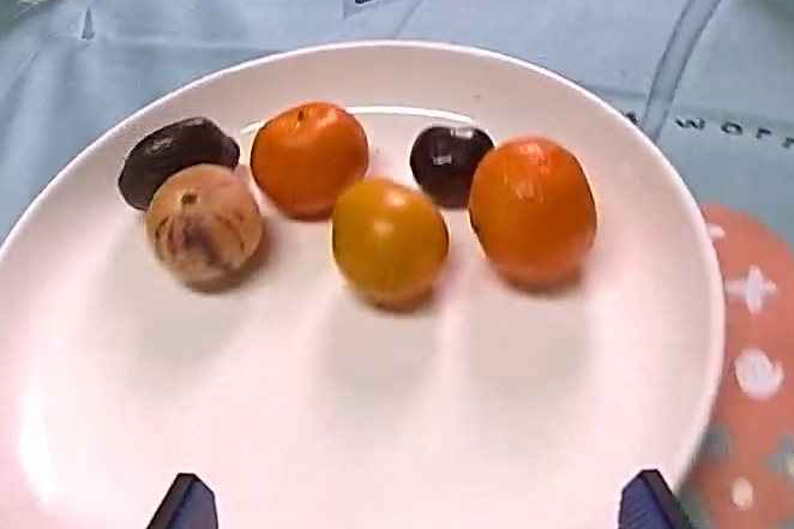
Which of the yellow fruit at pixel [389, 242] or the white plate at pixel [311, 450] could be photographed in full against the smaller backdrop? -> The yellow fruit
If you wanted to hide one of these under the other, which would go on top, the yellow fruit at pixel [389, 242] or the white plate at pixel [311, 450]? -> The white plate
